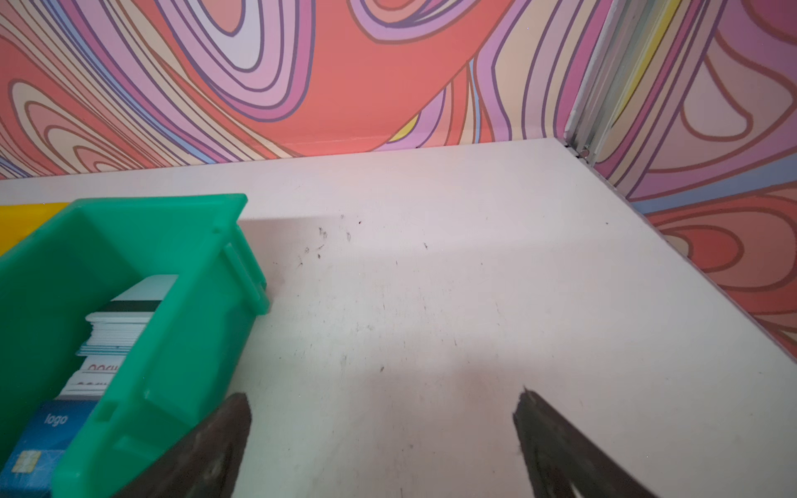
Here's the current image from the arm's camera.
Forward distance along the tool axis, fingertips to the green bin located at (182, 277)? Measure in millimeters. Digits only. 57
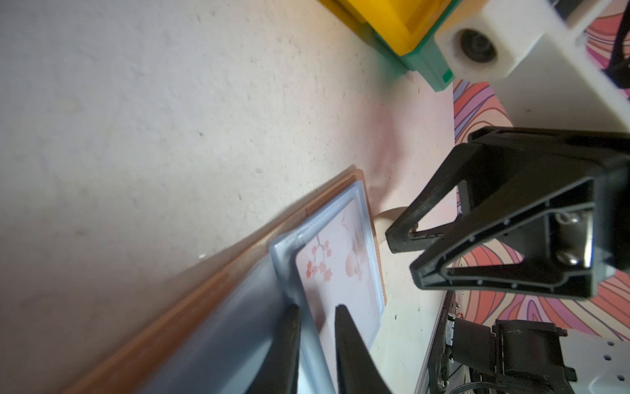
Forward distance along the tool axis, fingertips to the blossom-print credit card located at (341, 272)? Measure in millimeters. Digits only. 30
